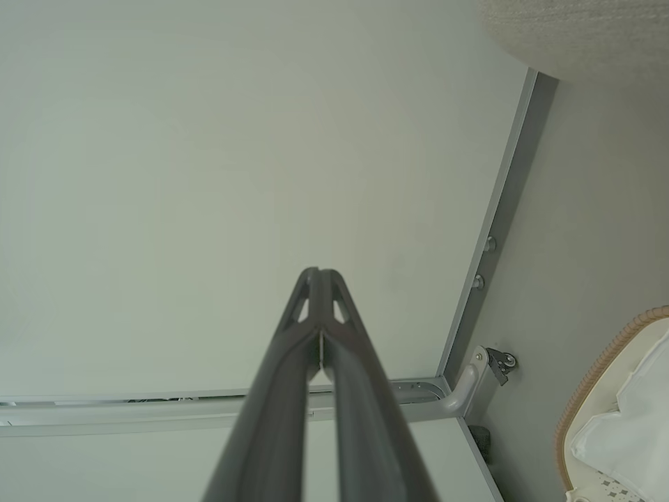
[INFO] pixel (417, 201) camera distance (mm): 689
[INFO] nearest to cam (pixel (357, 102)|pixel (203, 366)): pixel (357, 102)
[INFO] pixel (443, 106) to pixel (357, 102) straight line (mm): 153
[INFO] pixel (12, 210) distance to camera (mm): 564
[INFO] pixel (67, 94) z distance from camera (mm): 501
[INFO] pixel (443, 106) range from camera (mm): 605
